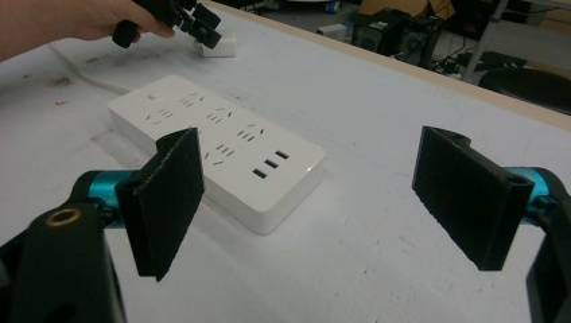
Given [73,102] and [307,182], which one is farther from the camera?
[73,102]

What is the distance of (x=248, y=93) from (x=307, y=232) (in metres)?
0.211

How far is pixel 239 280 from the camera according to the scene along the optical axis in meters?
0.198

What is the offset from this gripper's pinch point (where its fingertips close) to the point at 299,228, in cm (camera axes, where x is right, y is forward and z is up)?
(0.3, 11.8, -4.6)

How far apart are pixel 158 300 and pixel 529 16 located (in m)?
2.649

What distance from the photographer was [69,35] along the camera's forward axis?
0.349 meters

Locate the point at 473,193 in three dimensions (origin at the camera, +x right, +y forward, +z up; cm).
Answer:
(5.2, 8.0, -0.9)

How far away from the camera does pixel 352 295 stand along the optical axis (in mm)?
194

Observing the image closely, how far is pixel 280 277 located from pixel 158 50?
0.411m

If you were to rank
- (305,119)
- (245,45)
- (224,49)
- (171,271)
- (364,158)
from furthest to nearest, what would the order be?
1. (245,45)
2. (224,49)
3. (305,119)
4. (364,158)
5. (171,271)

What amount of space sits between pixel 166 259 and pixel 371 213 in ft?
0.633

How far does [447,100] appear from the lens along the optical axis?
0.376 meters

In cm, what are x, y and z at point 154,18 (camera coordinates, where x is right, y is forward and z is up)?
(-16.7, 37.2, 18.3)

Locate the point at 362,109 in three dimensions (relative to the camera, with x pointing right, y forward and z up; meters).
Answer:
(0.094, 0.354, 0.062)

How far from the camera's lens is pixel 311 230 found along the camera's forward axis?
22.9 centimetres

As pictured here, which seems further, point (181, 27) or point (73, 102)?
point (181, 27)

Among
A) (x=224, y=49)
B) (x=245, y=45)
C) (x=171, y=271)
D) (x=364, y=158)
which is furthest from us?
(x=245, y=45)

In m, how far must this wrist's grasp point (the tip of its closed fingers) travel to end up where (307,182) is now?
0.131

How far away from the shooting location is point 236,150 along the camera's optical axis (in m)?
0.250

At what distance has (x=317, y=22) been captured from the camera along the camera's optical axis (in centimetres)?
254.1

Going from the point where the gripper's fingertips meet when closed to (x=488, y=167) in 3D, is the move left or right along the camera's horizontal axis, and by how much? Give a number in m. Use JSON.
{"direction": "right", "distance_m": 0.044}

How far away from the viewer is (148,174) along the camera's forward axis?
0.076 metres

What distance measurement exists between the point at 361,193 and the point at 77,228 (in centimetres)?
22.6

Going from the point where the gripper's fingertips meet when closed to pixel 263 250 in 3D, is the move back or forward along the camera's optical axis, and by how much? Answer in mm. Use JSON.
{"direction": "forward", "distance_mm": 103}

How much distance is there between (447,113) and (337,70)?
0.160m

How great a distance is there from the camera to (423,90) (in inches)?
15.39

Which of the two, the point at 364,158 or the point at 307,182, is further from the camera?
the point at 364,158
